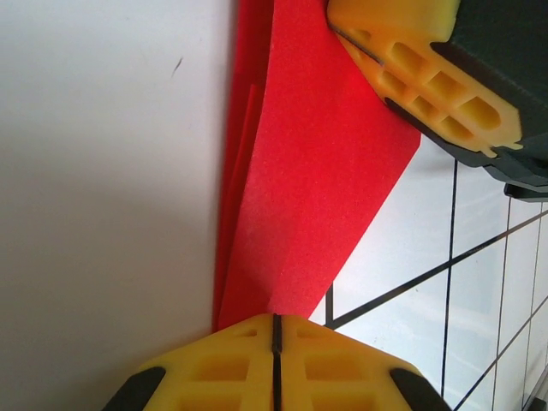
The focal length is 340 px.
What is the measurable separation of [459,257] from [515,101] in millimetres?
135

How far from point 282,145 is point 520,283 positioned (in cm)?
29.4

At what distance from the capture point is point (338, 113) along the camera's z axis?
107 millimetres

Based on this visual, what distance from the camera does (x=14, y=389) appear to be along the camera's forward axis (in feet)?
0.195

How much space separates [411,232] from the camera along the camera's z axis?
0.149m

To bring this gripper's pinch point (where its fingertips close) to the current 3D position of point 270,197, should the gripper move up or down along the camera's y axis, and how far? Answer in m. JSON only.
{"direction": "up", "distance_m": 0.037}

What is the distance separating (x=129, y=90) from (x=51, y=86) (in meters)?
0.013

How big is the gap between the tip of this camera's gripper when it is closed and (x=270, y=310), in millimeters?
6

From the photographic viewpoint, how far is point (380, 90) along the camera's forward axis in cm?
11.3

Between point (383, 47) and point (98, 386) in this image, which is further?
point (383, 47)

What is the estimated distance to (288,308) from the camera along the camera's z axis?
0.102 meters

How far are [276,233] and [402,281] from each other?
8.1cm

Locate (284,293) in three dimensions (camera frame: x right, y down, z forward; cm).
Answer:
(0.4, 2.5, 10.0)

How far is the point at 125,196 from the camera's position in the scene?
68 millimetres

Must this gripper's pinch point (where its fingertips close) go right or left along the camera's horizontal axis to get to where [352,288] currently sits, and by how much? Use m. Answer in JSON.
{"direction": "right", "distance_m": 0.028}

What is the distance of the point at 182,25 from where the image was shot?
0.238ft

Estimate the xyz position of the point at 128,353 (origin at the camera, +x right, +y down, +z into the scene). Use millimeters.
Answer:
(-31, 31, 72)

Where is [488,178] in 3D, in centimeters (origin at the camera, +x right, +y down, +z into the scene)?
(13.3, -1.8, 20.7)

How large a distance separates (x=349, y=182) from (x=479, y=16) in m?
0.057

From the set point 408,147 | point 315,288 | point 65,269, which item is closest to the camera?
point 65,269

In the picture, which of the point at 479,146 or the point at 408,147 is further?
the point at 408,147

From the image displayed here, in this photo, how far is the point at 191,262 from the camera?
0.080 metres

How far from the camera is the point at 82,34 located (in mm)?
61

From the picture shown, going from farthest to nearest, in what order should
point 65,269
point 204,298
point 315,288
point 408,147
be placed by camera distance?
1. point 408,147
2. point 315,288
3. point 204,298
4. point 65,269

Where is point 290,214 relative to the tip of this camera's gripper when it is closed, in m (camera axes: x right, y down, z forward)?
(0.004, -0.032, 0.005)

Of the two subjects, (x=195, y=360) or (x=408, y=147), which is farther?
(x=408, y=147)

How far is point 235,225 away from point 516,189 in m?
0.114
